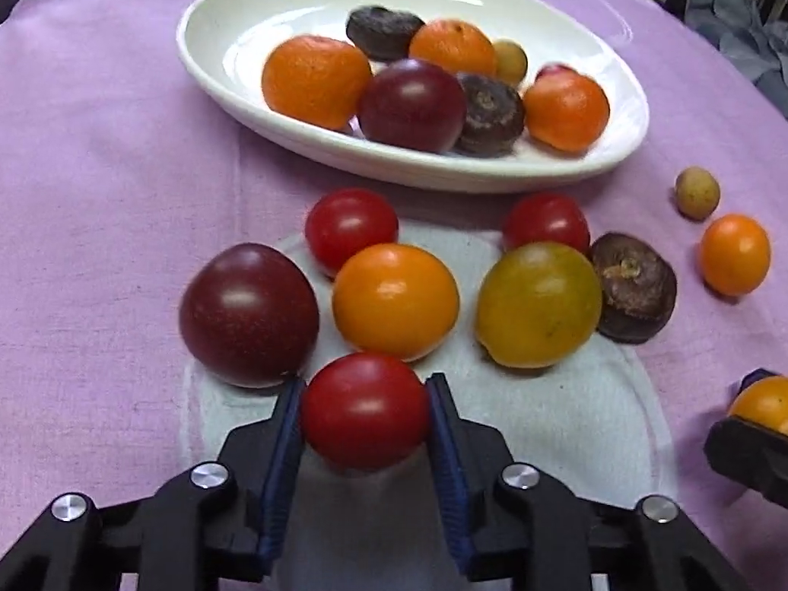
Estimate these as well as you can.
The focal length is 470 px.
Query: In the camera view, does sliding the yellow-green fruit near <537, 304> toward the dark plum mean moving it right or left?
Result: left
Query: Which one, the orange fruit near <395, 301> or the dark plum, is not the rightmost of the two?
Result: the dark plum
Query: Claim one: the yellow-green fruit near <537, 304> sits left of the orange fruit near <395, 301>. Claim two: the yellow-green fruit near <537, 304> sits right of the orange fruit near <395, 301>. Which claim is false, the first claim or the second claim?
Result: the first claim
Query: In a Cartesian frame with y pointing up over the image, would subtracting the y of the red tomato near <365, 411> from the y of the dark plum give a positive or negative number?
Result: positive
Query: Would the white oval plate near <233, 35> get closer to the centre if the camera's view shifted left?
Result: yes
